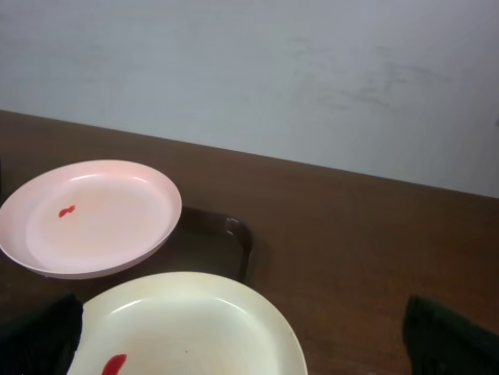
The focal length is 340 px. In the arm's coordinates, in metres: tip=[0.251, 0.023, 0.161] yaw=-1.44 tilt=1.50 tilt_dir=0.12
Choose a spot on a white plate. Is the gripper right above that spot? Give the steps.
White plate: pixel (87, 219)
Spot straight below the gripper: below the image
Gap right in the image ≈ -0.156 m
Gap up in the image ≈ 0.253 m
Image right, in the arm's axes = (cos(yaw), sin(yaw)) = (cos(-1.44), sin(-1.44)) = (0.130, -0.991)
Image up, in the arm's axes = (-sin(yaw), cos(yaw)) = (0.991, 0.130)
Move = gap right * image right + gap up * image up = -0.156 * (0.130, -0.991) + 0.253 * (0.991, 0.130) = (0.230, 0.187) m
New position = tip + move = (0.251, 0.023) + (0.230, 0.187) = (0.481, 0.210) m
Distance to move = sqrt(0.230^2 + 0.187^2) = 0.296 m
Lined up (within 0.02 m)? 0.296 >= 0.02, so no
